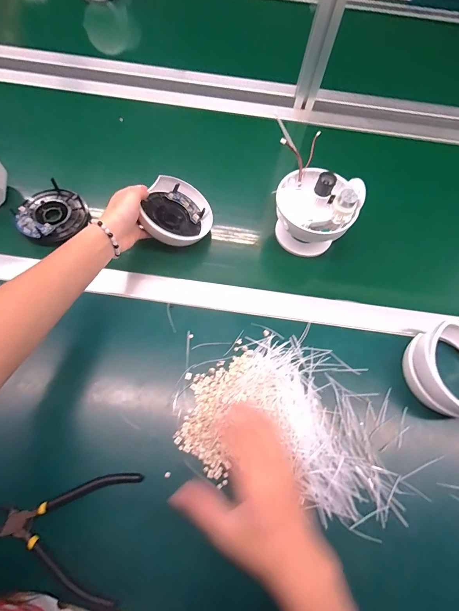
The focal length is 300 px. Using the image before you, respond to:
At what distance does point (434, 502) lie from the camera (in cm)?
35.3

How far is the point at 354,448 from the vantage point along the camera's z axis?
1.206 feet

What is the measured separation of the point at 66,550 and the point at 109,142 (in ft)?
2.263

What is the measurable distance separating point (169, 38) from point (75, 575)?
1558mm

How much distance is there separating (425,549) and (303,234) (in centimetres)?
41.0

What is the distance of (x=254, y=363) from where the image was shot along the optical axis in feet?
1.296

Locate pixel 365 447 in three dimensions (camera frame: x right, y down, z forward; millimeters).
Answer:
(166, 175, 369)

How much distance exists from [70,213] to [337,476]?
52.2 centimetres

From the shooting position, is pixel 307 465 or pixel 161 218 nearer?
pixel 307 465

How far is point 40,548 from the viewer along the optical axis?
296 millimetres

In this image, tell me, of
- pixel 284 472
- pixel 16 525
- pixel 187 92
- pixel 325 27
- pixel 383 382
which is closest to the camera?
pixel 284 472

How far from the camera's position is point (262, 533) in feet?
0.755

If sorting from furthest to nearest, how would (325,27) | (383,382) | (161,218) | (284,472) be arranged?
(325,27) → (161,218) → (383,382) → (284,472)

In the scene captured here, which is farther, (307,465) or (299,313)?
(299,313)

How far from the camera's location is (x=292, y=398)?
14.91 inches

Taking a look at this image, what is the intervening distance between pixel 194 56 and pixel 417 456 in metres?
1.490

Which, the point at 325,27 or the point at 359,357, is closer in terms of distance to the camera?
the point at 359,357

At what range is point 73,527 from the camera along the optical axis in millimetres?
309

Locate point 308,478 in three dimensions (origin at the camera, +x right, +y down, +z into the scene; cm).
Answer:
(9.1, 20.1, 34.6)

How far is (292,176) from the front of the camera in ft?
1.522

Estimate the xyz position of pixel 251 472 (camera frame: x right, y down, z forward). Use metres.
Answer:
(0.018, 0.144, 0.256)

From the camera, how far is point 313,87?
0.626 meters

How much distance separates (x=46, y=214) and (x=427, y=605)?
0.703m
